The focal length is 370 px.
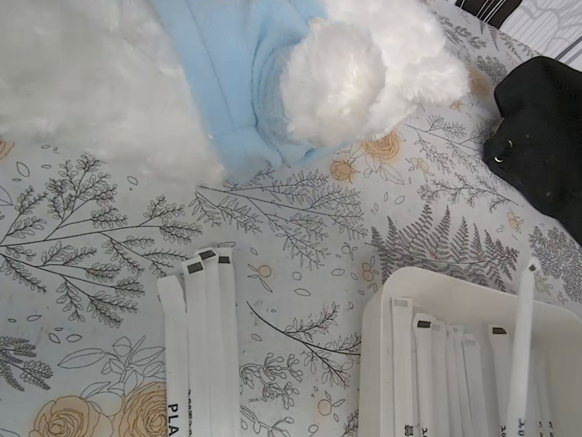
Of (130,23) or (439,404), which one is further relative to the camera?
(439,404)

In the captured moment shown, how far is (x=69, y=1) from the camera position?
15.1 centimetres

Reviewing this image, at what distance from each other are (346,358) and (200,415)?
98 mm

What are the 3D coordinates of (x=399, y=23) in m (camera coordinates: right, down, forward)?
(0.066, -0.107, 0.233)

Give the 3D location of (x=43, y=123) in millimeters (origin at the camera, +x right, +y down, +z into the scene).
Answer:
(-93, -32, 153)

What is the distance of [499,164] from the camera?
36.1cm

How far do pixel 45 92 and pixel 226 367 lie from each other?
0.148 meters

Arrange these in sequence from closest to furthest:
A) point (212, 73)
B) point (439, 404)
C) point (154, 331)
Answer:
point (212, 73)
point (154, 331)
point (439, 404)

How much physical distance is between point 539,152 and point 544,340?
0.167m

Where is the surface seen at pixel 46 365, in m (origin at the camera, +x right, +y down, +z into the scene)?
(-0.122, 0.070, 0.191)

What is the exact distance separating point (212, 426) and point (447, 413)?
0.155 metres

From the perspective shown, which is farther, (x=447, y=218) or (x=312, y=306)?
(x=447, y=218)

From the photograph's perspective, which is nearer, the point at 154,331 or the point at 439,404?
the point at 154,331

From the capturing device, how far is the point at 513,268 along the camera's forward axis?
0.324 m

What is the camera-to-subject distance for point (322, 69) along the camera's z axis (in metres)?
0.160

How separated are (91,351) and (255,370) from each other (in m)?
0.088

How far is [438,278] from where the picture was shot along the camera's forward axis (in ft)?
0.808

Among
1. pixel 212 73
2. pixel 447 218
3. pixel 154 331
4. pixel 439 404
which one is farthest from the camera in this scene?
pixel 447 218

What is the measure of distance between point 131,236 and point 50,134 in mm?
84

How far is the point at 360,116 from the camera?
166 millimetres

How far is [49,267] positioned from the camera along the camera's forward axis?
0.694 ft

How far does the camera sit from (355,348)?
0.248 metres

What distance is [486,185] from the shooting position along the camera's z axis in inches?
14.05
